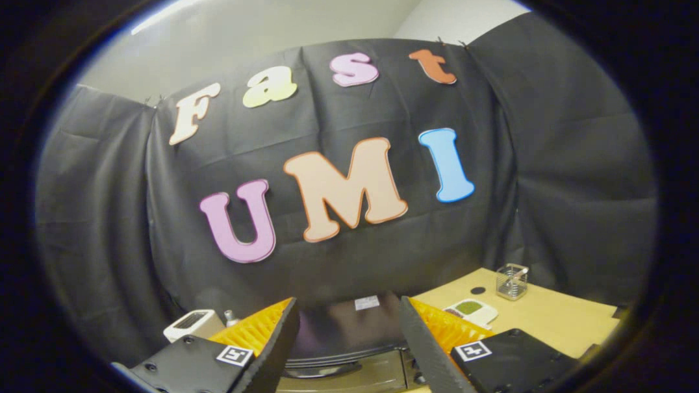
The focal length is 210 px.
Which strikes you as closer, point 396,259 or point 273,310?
point 273,310

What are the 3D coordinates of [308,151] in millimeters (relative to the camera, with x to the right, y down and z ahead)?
(-134, -172, 685)

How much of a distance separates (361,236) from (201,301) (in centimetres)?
72.0

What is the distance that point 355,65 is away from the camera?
72.5cm

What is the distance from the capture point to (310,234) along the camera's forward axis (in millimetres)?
665

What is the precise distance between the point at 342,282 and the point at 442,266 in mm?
378

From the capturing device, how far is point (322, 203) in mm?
672

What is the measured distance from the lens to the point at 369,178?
2.270ft

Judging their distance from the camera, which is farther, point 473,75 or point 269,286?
point 473,75

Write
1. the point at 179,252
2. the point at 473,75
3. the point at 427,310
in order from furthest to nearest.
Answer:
the point at 473,75 → the point at 179,252 → the point at 427,310

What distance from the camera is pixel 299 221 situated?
668mm

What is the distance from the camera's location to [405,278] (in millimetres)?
679

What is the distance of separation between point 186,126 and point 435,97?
1.054m

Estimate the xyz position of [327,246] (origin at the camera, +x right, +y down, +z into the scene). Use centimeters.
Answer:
(-7.1, 18.5, 66.9)

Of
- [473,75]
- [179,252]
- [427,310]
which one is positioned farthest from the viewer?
[473,75]

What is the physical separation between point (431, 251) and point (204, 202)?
850 millimetres

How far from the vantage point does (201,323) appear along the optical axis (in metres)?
0.373

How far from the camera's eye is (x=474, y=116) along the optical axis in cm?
75.5

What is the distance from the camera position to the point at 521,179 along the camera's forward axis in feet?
2.419

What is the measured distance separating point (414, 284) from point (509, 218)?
0.565 metres

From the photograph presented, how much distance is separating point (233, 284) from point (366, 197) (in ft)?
1.973

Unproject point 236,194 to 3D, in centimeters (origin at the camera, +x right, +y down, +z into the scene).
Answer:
(-39.0, -1.6, 66.2)

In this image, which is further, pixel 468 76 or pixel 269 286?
pixel 468 76
